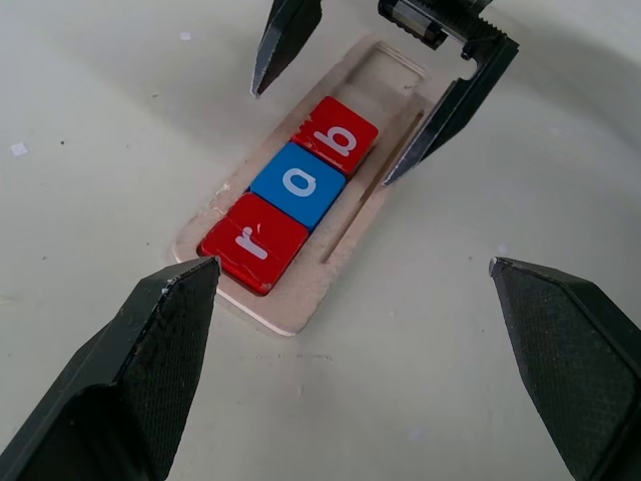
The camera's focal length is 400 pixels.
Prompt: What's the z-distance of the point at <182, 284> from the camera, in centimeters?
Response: 7.9 cm

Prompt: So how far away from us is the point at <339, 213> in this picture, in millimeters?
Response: 170 mm

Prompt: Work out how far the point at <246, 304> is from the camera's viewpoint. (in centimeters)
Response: 14.5 cm

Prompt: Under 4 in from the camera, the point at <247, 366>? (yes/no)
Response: No

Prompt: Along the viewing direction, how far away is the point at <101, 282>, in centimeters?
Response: 14.2 cm

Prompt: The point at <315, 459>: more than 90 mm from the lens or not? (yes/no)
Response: Yes

